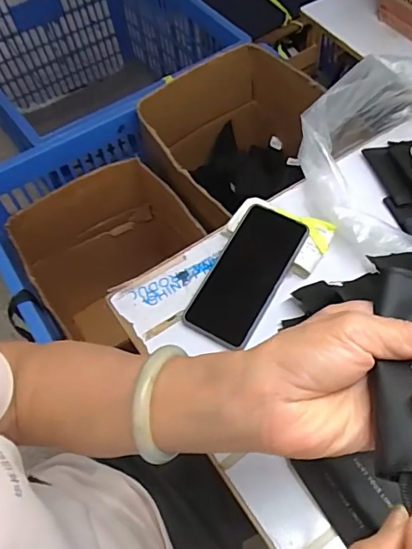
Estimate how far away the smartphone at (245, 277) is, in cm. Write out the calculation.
Edges: (280, 213), (210, 338)
Actual size across the view ≈ 16.4 cm
Apparent size = √((280 − 210)² + (338 − 213)²) = 143 px
Focal length ≈ 480 px
Distance = focal length × actual size ÷ apparent size = 480 × 16.4 ÷ 143 = 55.0 cm
